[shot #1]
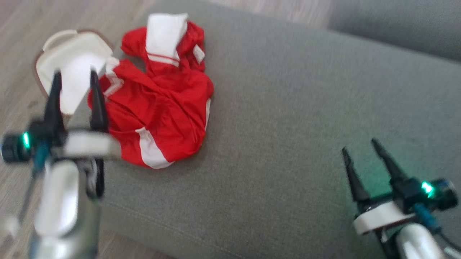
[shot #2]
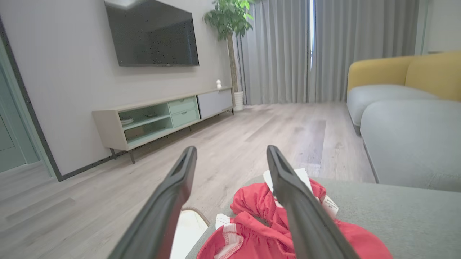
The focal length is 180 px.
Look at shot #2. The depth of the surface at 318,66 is 3.19 meters.
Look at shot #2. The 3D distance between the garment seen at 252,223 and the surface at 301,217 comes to 0.20 meters.
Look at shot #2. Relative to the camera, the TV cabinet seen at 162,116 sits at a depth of 1.85 meters.
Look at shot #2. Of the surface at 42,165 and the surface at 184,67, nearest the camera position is the surface at 42,165.
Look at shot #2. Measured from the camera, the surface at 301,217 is 0.07 meters away.
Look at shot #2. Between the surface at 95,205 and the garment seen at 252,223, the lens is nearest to the garment seen at 252,223.
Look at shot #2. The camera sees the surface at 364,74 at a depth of 2.25 meters.
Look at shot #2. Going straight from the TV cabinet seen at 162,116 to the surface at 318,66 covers 2.90 meters.
